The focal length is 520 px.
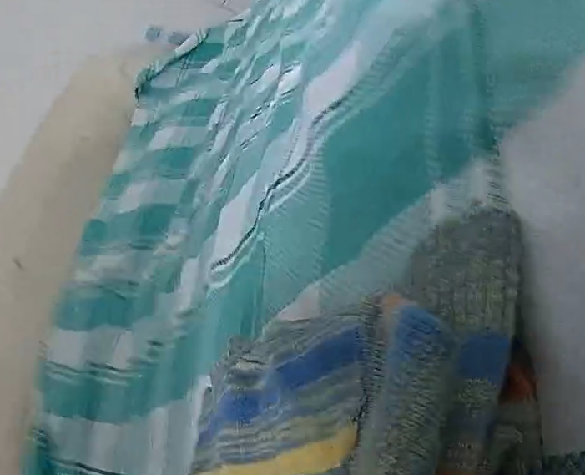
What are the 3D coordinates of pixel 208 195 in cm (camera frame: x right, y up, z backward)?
(-10.9, 5.6, -66.1)

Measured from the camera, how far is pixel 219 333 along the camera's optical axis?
337 millimetres

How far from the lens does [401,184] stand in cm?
15.2

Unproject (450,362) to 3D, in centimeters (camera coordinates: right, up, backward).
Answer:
(2.9, -2.3, -8.9)

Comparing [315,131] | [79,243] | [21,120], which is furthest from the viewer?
[21,120]

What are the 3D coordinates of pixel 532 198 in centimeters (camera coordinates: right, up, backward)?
(4.6, 0.9, -9.3)

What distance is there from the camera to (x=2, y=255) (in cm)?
112.5

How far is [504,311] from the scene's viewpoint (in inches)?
3.56

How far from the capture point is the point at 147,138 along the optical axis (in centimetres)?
122.1

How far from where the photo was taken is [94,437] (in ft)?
2.410

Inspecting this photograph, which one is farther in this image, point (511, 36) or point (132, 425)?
point (132, 425)

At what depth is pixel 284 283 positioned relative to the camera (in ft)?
0.768

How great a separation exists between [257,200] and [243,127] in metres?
0.288

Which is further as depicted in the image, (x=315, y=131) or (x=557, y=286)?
(x=315, y=131)

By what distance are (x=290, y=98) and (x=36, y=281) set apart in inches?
37.02

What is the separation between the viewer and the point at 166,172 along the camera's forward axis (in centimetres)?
105.3

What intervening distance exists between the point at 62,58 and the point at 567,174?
6.281 feet

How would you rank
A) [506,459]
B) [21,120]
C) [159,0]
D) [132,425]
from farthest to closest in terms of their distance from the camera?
[159,0] > [21,120] > [132,425] > [506,459]

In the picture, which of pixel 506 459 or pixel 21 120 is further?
pixel 21 120

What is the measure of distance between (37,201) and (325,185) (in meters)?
1.198

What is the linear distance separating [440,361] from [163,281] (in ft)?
2.339

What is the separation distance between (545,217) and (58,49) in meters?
1.961

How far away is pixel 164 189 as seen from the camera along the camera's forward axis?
1020 mm
